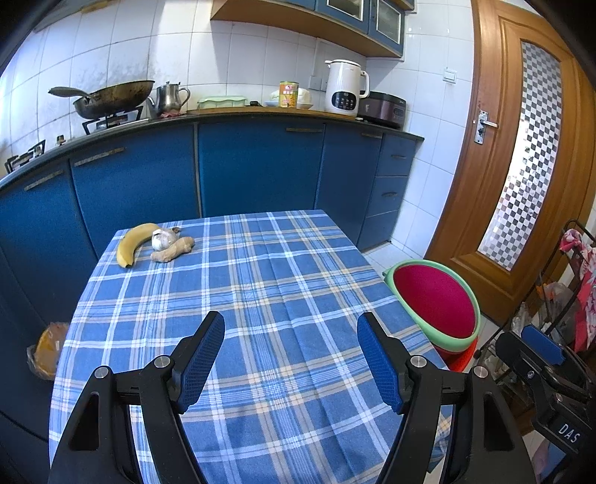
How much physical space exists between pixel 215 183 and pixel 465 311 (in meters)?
0.768

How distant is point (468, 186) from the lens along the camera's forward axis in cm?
88.4

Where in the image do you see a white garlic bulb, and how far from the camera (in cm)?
(163, 239), 39.5 cm

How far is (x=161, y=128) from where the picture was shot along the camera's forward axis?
18.48 inches

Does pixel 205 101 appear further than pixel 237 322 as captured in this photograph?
Yes

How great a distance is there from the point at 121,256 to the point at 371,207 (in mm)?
1173

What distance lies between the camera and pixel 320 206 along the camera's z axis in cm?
97.1

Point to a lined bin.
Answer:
(47,350)

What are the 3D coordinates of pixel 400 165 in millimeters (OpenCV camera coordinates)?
(623, -515, 1156)

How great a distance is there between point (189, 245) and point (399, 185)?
1.266 metres

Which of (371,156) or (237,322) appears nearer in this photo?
(237,322)

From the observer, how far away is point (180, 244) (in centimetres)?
39.7

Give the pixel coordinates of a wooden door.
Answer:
(522, 149)

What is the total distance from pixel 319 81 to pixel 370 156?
0.632 m

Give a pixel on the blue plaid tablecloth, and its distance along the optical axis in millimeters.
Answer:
(268, 298), 339 millimeters

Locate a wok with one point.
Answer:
(112, 97)

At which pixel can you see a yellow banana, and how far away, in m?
(131,241), 0.385 m

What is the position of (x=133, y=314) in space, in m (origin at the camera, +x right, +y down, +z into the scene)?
(-0.241, 0.090, 0.277)

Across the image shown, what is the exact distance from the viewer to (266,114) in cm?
60.8

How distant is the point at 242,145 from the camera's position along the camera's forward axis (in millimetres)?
634

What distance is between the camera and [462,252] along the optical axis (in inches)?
40.59

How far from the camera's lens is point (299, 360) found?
0.845 feet

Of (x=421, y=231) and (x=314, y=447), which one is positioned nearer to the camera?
(x=314, y=447)
